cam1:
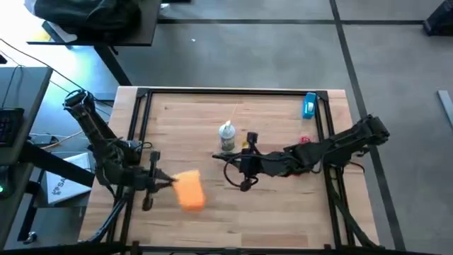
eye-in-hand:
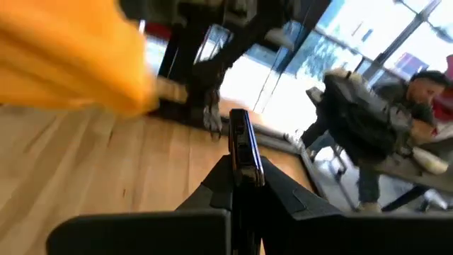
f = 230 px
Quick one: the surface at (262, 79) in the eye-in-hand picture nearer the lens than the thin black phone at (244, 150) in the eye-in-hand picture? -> No.
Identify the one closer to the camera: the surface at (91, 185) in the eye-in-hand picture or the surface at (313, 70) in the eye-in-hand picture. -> The surface at (91, 185) in the eye-in-hand picture.
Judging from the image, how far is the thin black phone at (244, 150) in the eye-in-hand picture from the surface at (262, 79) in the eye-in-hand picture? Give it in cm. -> About 343 centimetres.
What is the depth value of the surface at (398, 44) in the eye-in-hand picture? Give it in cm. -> About 356 centimetres.
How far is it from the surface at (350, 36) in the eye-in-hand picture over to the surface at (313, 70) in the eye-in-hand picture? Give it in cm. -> About 69 centimetres.
